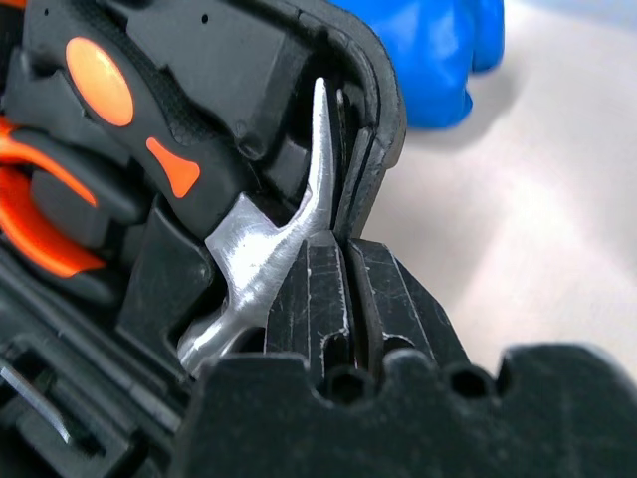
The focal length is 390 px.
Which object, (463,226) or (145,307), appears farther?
(463,226)

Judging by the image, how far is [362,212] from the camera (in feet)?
0.397

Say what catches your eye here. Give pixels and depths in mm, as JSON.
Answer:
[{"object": "hammer", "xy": [268, 260], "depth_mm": 123}]

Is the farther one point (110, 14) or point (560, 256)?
point (560, 256)

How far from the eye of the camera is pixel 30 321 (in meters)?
0.165

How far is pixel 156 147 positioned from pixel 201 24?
0.143 ft

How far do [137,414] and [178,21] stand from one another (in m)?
0.143

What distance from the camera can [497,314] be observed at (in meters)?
0.188

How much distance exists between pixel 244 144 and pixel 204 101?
2.1cm

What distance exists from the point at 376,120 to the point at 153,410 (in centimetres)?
13.3

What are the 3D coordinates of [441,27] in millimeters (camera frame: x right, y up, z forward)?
(65, 108, 200)

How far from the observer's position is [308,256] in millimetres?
94

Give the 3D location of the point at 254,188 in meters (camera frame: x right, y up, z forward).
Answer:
(-0.020, 0.016, 0.132)

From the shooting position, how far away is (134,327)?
16.4 cm

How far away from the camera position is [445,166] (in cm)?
24.7

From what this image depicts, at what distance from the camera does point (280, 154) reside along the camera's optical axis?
129 millimetres

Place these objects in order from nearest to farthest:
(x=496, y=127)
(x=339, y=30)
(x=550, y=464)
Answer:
(x=550, y=464) < (x=339, y=30) < (x=496, y=127)

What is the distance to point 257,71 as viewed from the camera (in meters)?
0.121
